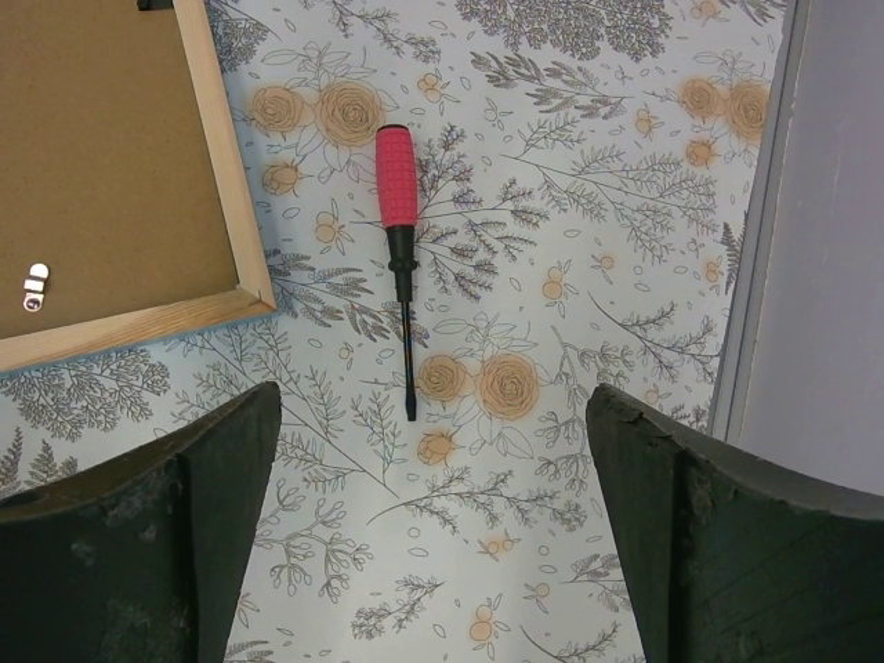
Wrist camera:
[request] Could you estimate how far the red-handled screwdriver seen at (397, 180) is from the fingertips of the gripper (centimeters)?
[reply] Estimated at 17.4 cm.
